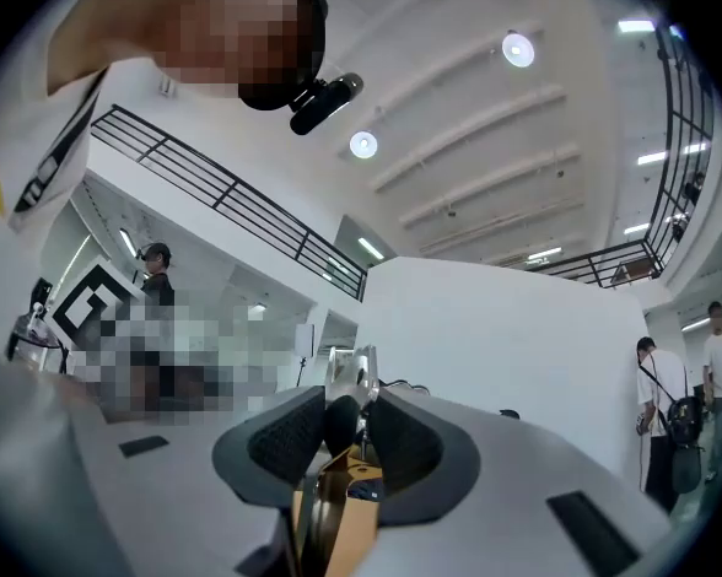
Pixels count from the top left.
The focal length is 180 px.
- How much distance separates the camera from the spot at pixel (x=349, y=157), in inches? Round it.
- approx. 194 inches
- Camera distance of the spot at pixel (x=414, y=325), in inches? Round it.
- approx. 113 inches
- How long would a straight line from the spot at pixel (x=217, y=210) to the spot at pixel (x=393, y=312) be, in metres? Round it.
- approx. 3.42 metres
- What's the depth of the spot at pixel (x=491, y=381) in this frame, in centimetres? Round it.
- approx. 178 centimetres
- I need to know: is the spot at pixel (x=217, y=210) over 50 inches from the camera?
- yep
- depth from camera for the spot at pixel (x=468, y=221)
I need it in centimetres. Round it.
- approx. 598 centimetres
